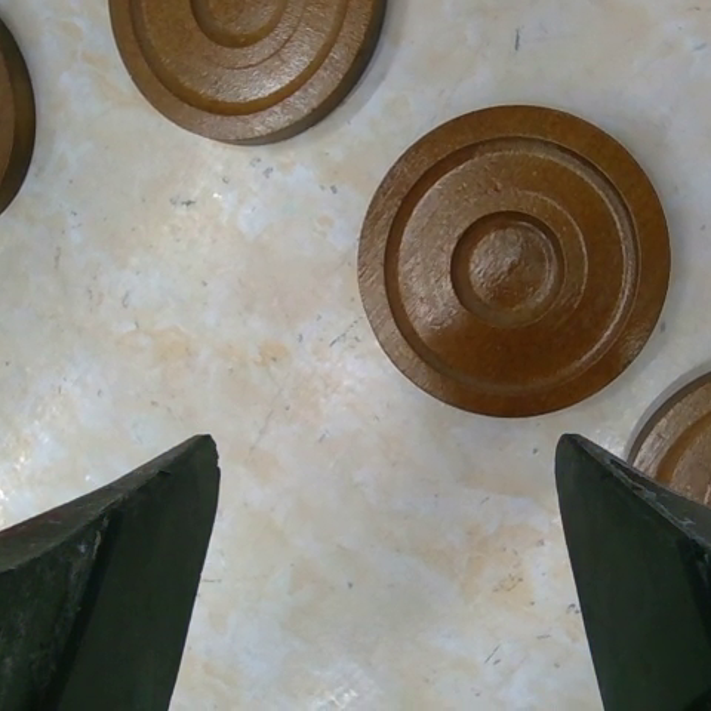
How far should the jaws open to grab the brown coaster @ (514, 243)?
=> 10.8 cm
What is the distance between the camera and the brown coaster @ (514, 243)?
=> 23.0 cm
